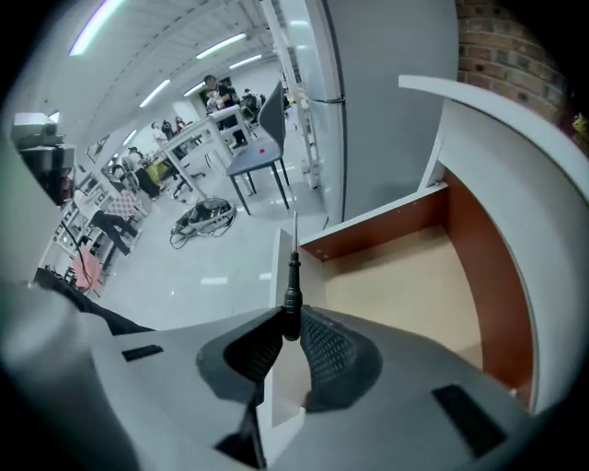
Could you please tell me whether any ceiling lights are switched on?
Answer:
Yes, they are on.
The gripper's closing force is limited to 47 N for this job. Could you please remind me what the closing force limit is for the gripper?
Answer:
The gripper's closing force limit is 47 N.
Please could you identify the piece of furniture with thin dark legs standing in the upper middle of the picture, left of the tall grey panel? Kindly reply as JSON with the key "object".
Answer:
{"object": "chair"}
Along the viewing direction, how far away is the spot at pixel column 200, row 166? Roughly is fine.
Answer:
Approx. 248 cm
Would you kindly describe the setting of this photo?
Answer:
It is a bright indoor workspace with a shiny, light-coloured floor.
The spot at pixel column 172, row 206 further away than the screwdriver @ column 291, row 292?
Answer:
Yes
